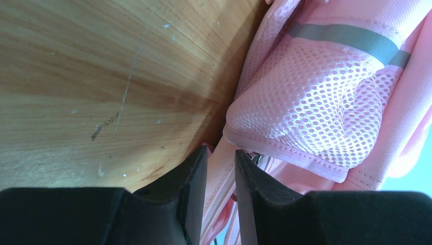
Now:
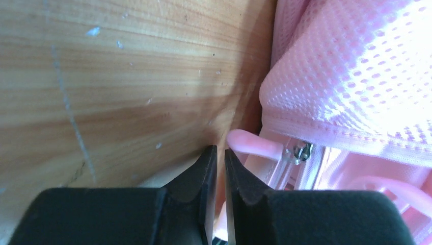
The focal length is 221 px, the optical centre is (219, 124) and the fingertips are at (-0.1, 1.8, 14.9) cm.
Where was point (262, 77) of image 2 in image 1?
[231, 96]
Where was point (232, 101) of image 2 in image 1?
[209, 106]
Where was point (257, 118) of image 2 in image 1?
[219, 128]
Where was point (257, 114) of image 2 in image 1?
[219, 125]
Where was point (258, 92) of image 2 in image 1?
[226, 109]
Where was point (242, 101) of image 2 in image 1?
[215, 110]
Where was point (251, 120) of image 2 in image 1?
[215, 129]
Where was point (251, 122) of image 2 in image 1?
[215, 130]
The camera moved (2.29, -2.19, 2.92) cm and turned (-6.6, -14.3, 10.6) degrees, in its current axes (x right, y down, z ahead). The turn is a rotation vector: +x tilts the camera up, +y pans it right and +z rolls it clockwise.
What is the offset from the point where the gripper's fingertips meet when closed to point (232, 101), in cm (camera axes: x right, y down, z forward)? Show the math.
Match in image 1: (209, 106)
Lens distortion: small
Without the rotation = (209, 106) rotated by (6.6, 14.3, -10.6) degrees = (259, 76)
Shift in x = 259 − 232 = 27 px
Pixels from centre = 259 − 219 = 40 px
Depth = (focal length × move right − pixels from centre × move ahead) / shift = (221 × 2.29 − 40 × 2.92) / 27 = (506.09 − 116.8) / 27 = 389.29 / 27 = 14.4 cm
Right of the camera = (x − centre x) × depth / focal length = (232 − 219) × 14.4 / 221 = 0.8 cm
Down from the camera = (y − centre y) × depth / focal length = (101 − 124) × 14.4 / 221 = -1.5 cm
From the fingertips = (right, down, depth) − fingertips = (0.8, -1.5, 14.4) − (-0.1, 1.8, 14.9) = (0.9, -3.3, -0.5) cm
Between the fingers? no
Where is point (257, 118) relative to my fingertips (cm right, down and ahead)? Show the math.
Match in image 1: (219, 128)
Lens distortion: small
Without the rotation = (219, 128) rotated by (6.6, 14.3, -10.6) degrees = (274, 97)
Shift in y = 97 − 118 = -21 px
Pixels from centre = 97 − 124 = -27 px
Depth = (focal length × move down − pixels from centre × move ahead) / shift = (221 × (-2.19) − (-27) × 2.92) / (-21) = (-483.99 − (-78.84)) / (-21) = -405.15 / (-21) = 19.3 cm
Right of the camera = (x − centre x) × depth / focal length = (257 − 219) × 19.3 / 221 = 3.3 cm
Down from the camera = (y − centre y) × depth / focal length = (118 − 124) × 19.3 / 221 = -0.5 cm
From the fingertips = (right, down, depth) − fingertips = (3.3, -0.5, 19.3) − (-0.1, 1.8, 14.9) = (3.4, -2.3, 4.4) cm
Between the fingers? no
